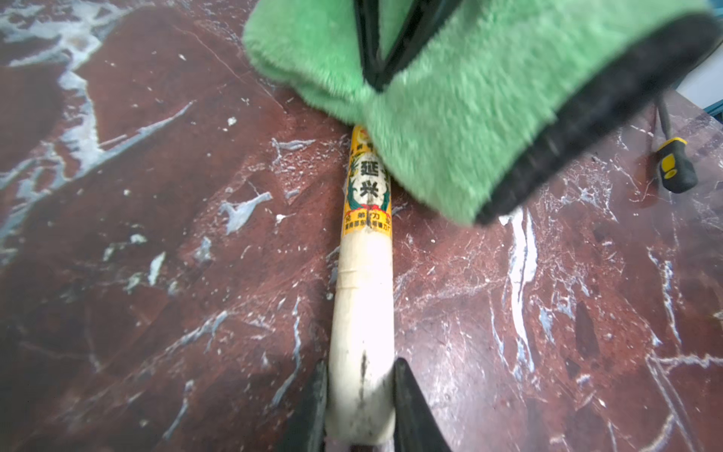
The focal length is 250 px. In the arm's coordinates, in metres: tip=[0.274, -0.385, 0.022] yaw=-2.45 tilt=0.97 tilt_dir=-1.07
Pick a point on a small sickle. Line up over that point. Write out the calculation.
Small sickle: pixel (362, 313)
Where the gripper would land: (360, 368)
Offset right in the image ≈ -0.004 m
Offset up in the image ≈ 0.016 m
Image right, in the arm's axes = (cos(yaw), sin(yaw)) = (cos(-2.45), sin(-2.45)) = (-0.770, -0.638)
Image up, in the arm's axes = (-sin(yaw), cos(yaw)) = (0.638, -0.770)
Move = offset right × image right + offset up × image up = -0.004 × (-0.770, -0.638) + 0.016 × (0.638, -0.770) = (0.013, -0.010) m
New position = tip + move = (0.274, -0.385) + (0.013, -0.010) = (0.287, -0.395) m
Distance to move = √(0.013² + (-0.010)²) = 0.016 m
Already lined up (within 0.02 m)? 0.016 < 0.02, so yes
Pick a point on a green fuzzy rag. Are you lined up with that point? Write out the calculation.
Green fuzzy rag: pixel (449, 117)
Where the gripper would land: (360, 368)
Offset right in the image ≈ 0.019 m
Offset up in the image ≈ 0.074 m
Image right, in the arm's axes = (cos(yaw), sin(yaw)) = (cos(-2.45), sin(-2.45)) = (-0.770, -0.638)
Image up, in the arm's axes = (-sin(yaw), cos(yaw)) = (0.638, -0.770)
Move = offset right × image right + offset up × image up = 0.019 × (-0.770, -0.638) + 0.074 × (0.638, -0.770) = (0.033, -0.069) m
New position = tip + move = (0.274, -0.385) + (0.033, -0.069) = (0.307, -0.454) m
Distance to move = √(0.033² + (-0.069)²) = 0.076 m
Lined up (within 0.02 m)? 0.076 ≥ 0.02, so no
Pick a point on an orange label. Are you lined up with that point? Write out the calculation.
Orange label: pixel (367, 188)
Where the gripper would land: (360, 368)
Offset right in the image ≈ -0.001 m
Offset up in the image ≈ 0.066 m
Image right, in the arm's axes = (cos(yaw), sin(yaw)) = (cos(-2.45), sin(-2.45)) = (-0.770, -0.638)
Image up, in the arm's axes = (-sin(yaw), cos(yaw)) = (0.638, -0.770)
Move = offset right × image right + offset up × image up = -0.001 × (-0.770, -0.638) + 0.066 × (0.638, -0.770) = (0.043, -0.050) m
New position = tip + move = (0.274, -0.385) + (0.043, -0.050) = (0.317, -0.435) m
Distance to move = √(0.043² + (-0.050)²) = 0.066 m
Lined up (within 0.02 m)? 0.066 ≥ 0.02, so no
